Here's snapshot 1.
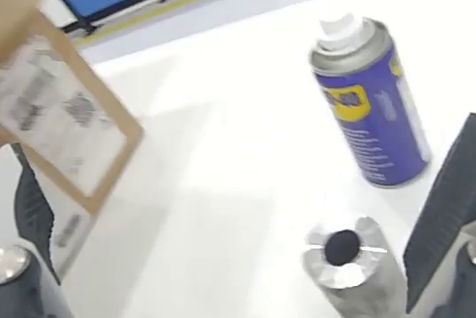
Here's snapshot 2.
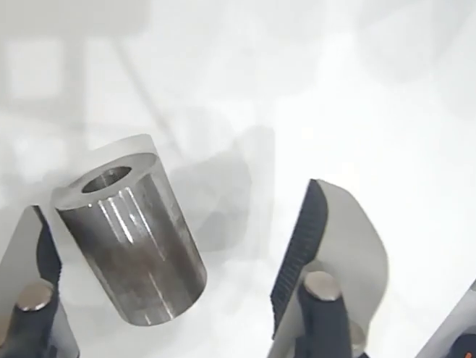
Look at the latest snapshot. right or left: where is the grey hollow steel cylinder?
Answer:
left
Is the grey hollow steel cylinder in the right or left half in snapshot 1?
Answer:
right
